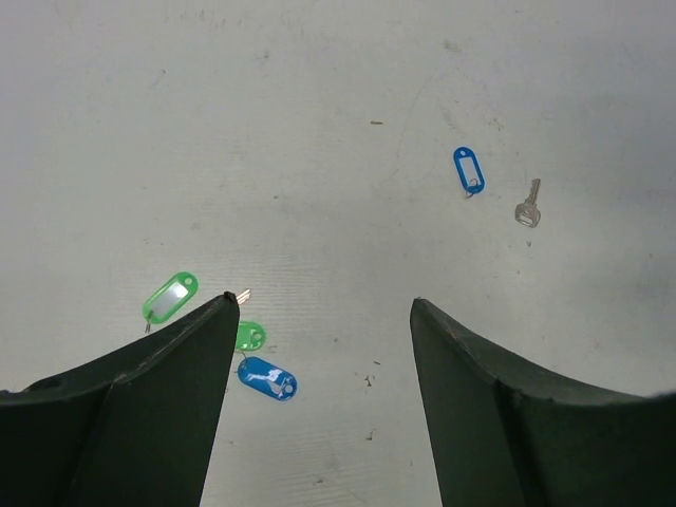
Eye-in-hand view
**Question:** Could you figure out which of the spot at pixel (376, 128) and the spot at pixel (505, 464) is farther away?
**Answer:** spot at pixel (376, 128)

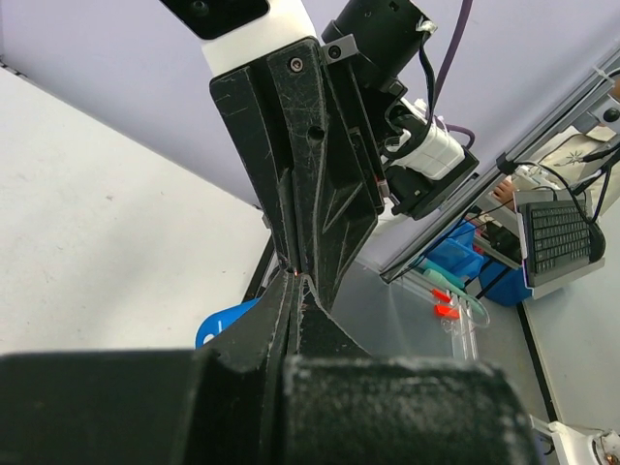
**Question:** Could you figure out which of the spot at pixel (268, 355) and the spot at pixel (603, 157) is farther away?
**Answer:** spot at pixel (603, 157)

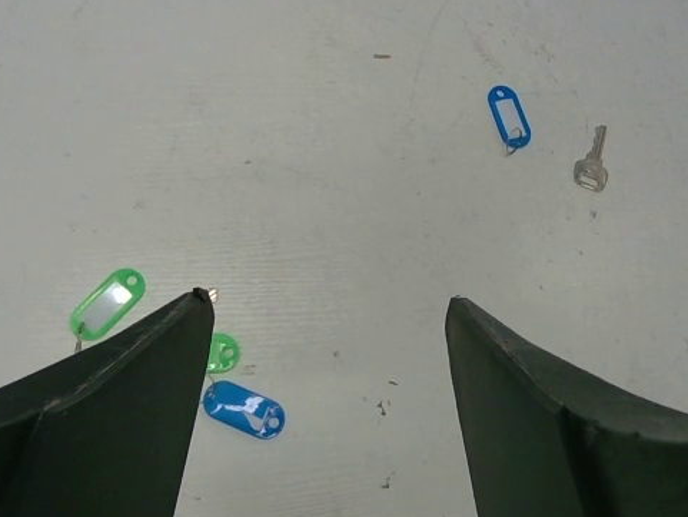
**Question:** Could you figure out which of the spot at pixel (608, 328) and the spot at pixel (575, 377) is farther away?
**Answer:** spot at pixel (608, 328)

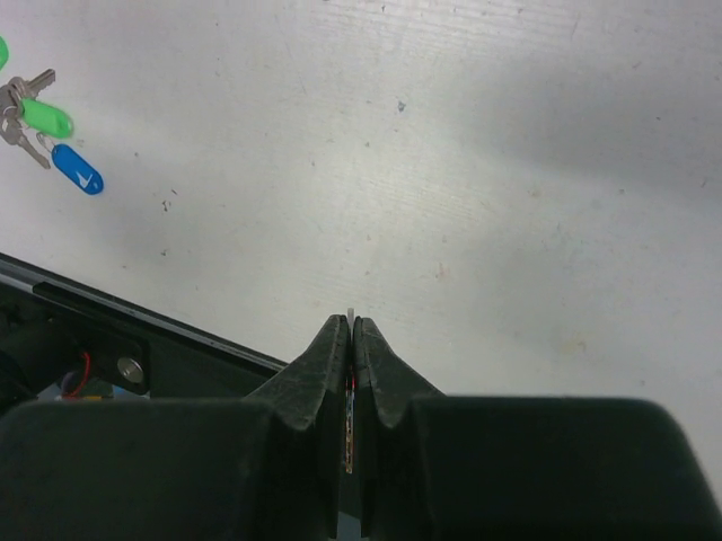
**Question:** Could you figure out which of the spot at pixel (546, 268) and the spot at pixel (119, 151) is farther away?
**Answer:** spot at pixel (119, 151)

